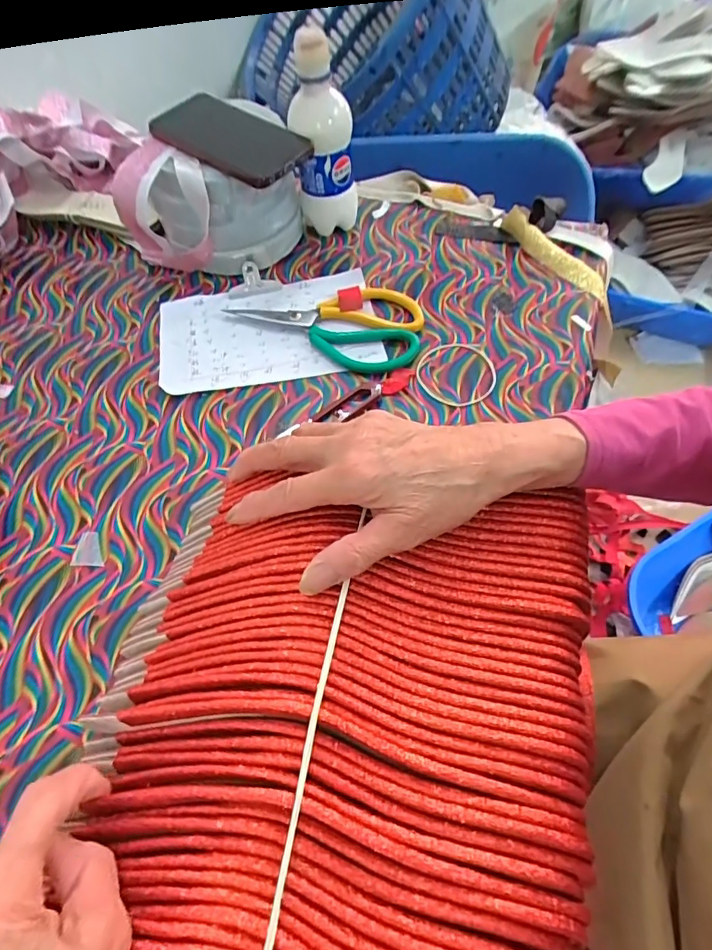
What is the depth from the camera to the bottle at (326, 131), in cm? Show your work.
Opposite edges: (311, 24), (326, 237)
Actual size across the view: about 21.2 cm
Size in pixels = sqrt((326 - 311)^2 + (237 - 24)^2) = 214 px
Focal length: about 510 px
Depth = focal length * actual size / size in pixels = 510 * 21.2 / 214 = 50.5 cm
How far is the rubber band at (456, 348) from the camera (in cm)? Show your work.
Opposite edges: (415, 375), (497, 375)
Actual size across the view: about 7.5 cm
Size in pixels = 497 - 415 = 82 px
Depth = focal length * actual size / size in pixels = 510 * 7.5 / 82 = 46.6 cm
